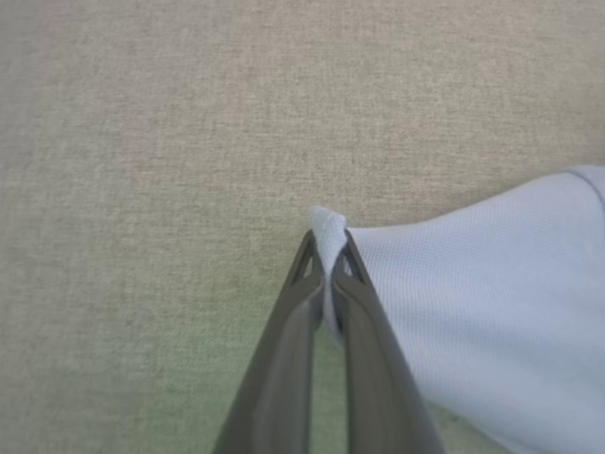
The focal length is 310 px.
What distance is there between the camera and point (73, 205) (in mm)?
131

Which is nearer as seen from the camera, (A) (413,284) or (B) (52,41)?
(A) (413,284)

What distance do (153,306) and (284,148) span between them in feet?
0.266

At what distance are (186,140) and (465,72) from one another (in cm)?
13.0

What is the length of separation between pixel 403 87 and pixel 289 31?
0.204 ft

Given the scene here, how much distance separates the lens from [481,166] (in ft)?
0.405

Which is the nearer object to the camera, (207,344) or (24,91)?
(207,344)

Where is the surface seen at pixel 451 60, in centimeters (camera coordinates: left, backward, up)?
(-7.0, -13.7, 7.9)

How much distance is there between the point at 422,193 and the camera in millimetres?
122

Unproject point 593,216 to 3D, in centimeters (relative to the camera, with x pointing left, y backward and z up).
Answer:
(-10.9, -10.7, 0.4)

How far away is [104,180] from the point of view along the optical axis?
0.433 feet

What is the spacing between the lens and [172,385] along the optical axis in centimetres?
11.3

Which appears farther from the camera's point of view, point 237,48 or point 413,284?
point 237,48

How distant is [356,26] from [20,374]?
0.207m

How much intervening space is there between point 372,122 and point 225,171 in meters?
0.066

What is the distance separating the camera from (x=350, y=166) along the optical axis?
0.126 meters

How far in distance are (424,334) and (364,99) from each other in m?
0.099

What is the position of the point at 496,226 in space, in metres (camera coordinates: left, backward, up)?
(-0.071, -0.108, 0.000)

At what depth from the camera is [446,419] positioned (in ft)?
0.336

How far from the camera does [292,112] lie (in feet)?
0.438

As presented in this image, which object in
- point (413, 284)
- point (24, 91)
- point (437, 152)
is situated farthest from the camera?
point (24, 91)

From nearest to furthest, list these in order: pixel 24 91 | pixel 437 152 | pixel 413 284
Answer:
pixel 413 284, pixel 437 152, pixel 24 91

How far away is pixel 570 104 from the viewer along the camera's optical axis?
129mm
